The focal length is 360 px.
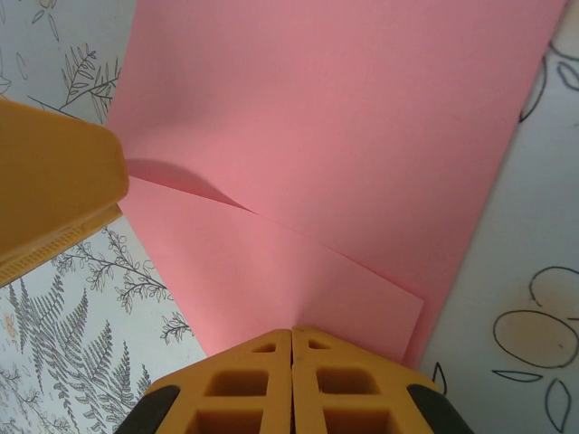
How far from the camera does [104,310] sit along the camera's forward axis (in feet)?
0.487

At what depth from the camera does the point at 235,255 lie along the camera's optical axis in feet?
0.320

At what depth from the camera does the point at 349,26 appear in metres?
0.070

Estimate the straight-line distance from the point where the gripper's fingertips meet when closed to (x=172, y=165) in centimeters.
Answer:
6.0

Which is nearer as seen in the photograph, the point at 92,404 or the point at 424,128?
the point at 424,128

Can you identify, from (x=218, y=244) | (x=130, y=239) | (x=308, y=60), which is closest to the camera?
(x=308, y=60)

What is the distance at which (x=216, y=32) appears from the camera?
87mm

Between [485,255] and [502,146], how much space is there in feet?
0.065

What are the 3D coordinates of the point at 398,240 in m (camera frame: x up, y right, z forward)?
(-0.005, 0.022, 0.074)

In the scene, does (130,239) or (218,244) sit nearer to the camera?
(218,244)

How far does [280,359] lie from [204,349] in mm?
51

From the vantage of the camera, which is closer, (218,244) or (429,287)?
(429,287)

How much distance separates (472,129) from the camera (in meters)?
0.062

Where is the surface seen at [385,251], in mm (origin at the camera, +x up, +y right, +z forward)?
(-8, 20, 76)

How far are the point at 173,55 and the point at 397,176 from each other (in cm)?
6.9

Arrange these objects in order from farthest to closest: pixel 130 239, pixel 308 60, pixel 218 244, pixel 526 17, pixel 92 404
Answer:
pixel 92 404, pixel 130 239, pixel 218 244, pixel 308 60, pixel 526 17

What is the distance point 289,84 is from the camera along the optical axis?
0.079m

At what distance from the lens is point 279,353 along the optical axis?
7.6 cm

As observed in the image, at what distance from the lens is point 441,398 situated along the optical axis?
0.197 feet

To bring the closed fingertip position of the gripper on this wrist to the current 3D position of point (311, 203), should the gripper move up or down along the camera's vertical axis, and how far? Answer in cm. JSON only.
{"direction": "up", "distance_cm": 3.7}

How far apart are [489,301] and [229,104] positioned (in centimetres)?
7.2

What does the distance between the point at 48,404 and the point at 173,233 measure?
0.185 metres

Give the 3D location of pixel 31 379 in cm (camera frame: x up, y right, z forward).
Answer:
(-10.1, -16.0, 21.8)

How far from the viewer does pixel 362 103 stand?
0.235ft

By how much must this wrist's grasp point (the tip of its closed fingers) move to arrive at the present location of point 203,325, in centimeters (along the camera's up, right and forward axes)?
(0.0, -2.8, 1.9)

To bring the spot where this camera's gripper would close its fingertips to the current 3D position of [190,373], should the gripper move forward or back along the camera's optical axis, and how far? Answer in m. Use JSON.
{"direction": "back", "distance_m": 0.025}
